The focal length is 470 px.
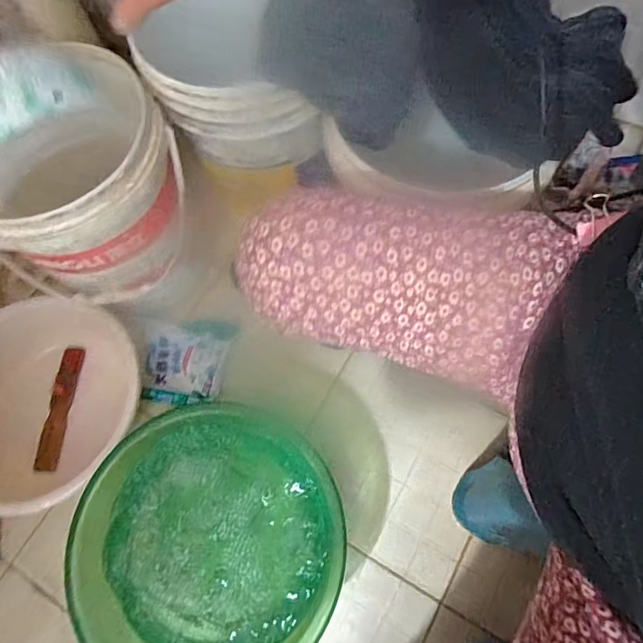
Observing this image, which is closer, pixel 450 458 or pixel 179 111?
pixel 179 111

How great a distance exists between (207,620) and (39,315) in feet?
1.834

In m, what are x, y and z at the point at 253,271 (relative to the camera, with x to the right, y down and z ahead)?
(-0.058, -0.043, 0.401)

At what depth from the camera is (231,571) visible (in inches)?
25.58

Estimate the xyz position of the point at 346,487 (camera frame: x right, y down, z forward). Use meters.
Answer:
(0.040, 0.267, 0.748)

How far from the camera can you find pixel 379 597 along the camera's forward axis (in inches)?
27.58

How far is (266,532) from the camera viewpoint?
67.1 centimetres

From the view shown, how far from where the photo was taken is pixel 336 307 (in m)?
0.392

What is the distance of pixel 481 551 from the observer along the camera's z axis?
718 mm

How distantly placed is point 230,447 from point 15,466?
36.3 cm

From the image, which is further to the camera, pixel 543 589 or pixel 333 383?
pixel 333 383

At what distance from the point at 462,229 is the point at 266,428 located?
1.487 ft

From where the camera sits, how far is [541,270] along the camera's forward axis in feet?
1.244

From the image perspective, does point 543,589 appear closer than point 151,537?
Yes

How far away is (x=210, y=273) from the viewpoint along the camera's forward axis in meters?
0.952

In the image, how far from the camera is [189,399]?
0.795 metres

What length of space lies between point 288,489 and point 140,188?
18.42 inches

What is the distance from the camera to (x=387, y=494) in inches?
29.33

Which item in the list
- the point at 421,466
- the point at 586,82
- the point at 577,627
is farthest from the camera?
the point at 421,466

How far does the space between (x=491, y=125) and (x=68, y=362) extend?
78.2 cm

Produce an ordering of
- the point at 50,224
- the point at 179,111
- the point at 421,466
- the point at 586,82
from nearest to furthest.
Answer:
the point at 586,82, the point at 50,224, the point at 179,111, the point at 421,466

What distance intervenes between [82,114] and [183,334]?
1.283 feet

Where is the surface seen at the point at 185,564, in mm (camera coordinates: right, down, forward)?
(-191, 340, 652)
